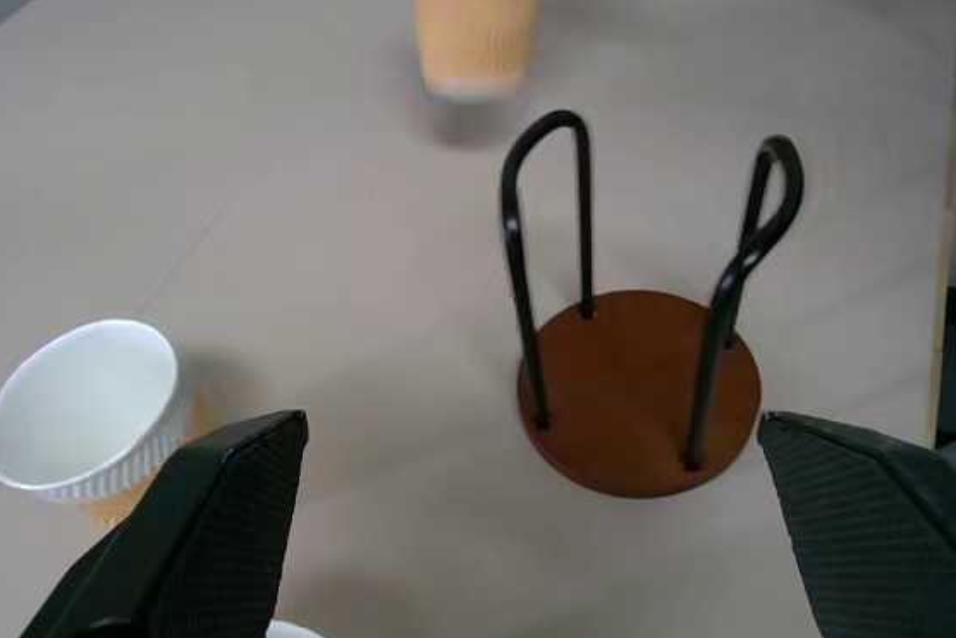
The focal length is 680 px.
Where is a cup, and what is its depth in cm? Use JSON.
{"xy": [88, 418], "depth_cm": 27.6}
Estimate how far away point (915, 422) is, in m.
0.270
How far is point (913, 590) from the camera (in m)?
0.069
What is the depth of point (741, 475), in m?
0.270
